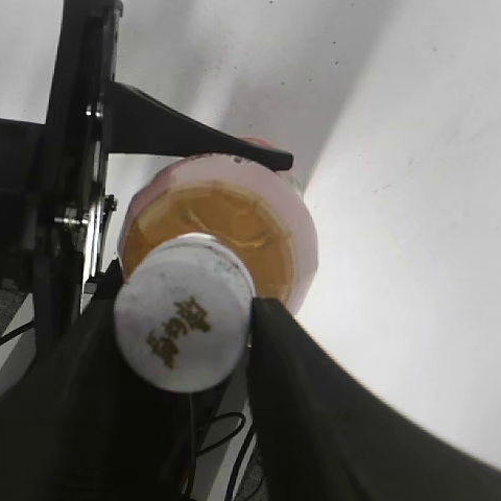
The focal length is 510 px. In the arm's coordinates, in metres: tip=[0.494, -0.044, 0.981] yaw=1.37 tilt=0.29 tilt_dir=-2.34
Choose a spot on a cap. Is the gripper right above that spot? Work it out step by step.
Cap: at (185, 325)
Spot straight below the gripper: (185, 338)
Error right in the image ≈ 0.004 m
Error up in the image ≈ 0.012 m
Image right, in the arm's axes = (cos(yaw), sin(yaw)) = (cos(1.37), sin(1.37)) = (0.199, 0.980)
Image up, in the arm's axes = (-sin(yaw), cos(yaw)) = (-0.980, 0.199)
Move = error right × image right + error up × image up = 0.004 × (0.199, 0.980) + 0.012 × (-0.980, 0.199) = (-0.011, 0.006) m
Target = tip + move = (0.494, -0.044) + (-0.011, 0.006) = (0.483, -0.038) m
Distance to move = √((-0.011)² + 0.006²) = 0.013 m
Lined up (within 0.02 m)? 0.013 < 0.02, so yes
